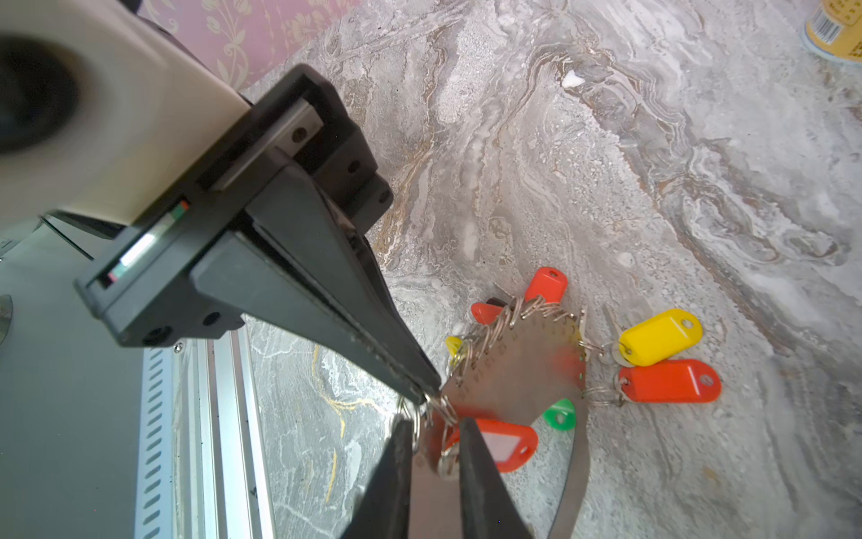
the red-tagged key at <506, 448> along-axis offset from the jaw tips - 17 mm
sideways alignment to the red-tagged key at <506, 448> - right: 31 mm
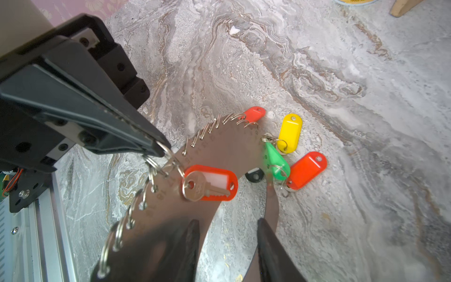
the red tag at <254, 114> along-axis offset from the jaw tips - 129 mm
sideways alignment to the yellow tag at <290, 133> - right: 76 mm
